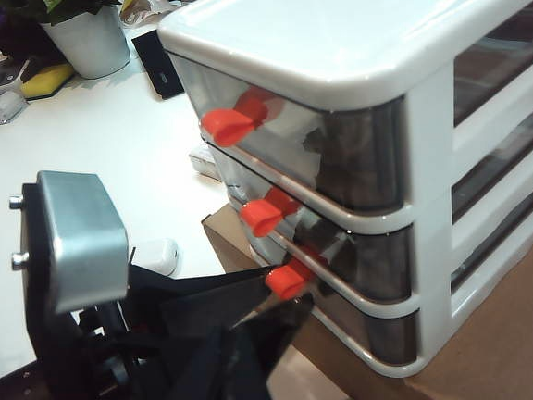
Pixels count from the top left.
Would you say the lowest handle at (290, 280) is left or right of the gripper?
Answer:
It's right for the lowest handle at (290, 280).
What's the along-axis gap between the gripper tips and the lowest handle at (290, 280)?
Answer:
9.6 centimetres or so.
